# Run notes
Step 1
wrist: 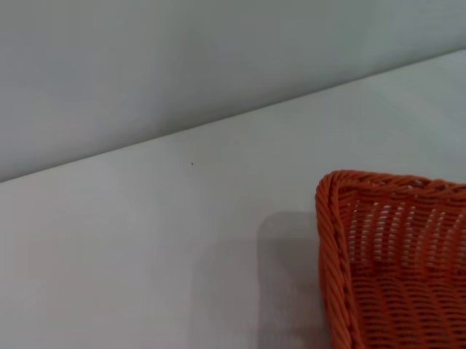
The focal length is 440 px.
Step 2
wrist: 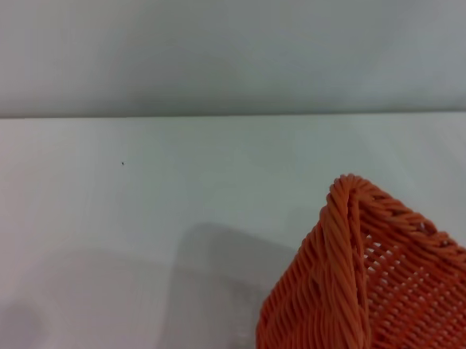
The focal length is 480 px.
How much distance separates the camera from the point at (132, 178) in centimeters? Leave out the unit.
38.1
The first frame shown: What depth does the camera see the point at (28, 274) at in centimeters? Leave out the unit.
36.4
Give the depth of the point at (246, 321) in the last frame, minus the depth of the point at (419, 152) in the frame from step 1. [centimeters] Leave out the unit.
-17.5
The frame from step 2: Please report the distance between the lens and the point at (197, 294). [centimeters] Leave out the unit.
33.6
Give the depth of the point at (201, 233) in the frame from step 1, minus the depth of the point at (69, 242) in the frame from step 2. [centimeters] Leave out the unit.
6.6
